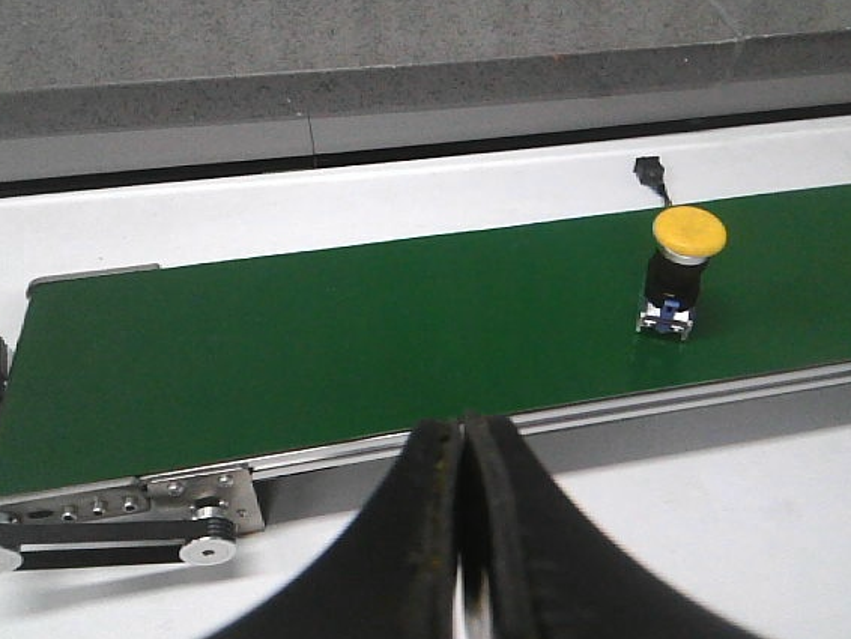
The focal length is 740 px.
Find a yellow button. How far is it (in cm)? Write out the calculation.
Pixel: (686, 229)
Opposite edges: (654, 231), (725, 231)
Size in pixels = 725 − 654 = 71 px
Actual size ≈ 3.5 cm
Distance = focal length × actual size ÷ size in pixels = 740 × 3.5 ÷ 71 = 36.5 cm
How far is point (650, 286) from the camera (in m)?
0.41
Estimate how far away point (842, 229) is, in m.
0.50
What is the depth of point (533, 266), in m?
0.47
